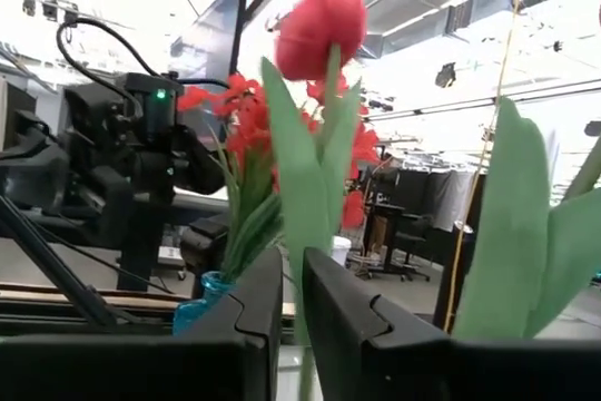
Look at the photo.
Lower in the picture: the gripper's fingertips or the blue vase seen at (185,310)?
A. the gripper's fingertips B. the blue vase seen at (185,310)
B. the blue vase seen at (185,310)
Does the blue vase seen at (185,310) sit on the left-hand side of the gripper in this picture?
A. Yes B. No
A. Yes
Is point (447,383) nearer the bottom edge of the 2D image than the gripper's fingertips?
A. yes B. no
A. yes
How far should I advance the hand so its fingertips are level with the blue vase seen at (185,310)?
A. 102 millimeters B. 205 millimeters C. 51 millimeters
B. 205 millimeters
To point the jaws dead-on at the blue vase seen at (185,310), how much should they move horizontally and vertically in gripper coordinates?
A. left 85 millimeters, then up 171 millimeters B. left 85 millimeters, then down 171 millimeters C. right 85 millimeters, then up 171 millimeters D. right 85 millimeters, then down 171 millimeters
B. left 85 millimeters, then down 171 millimeters
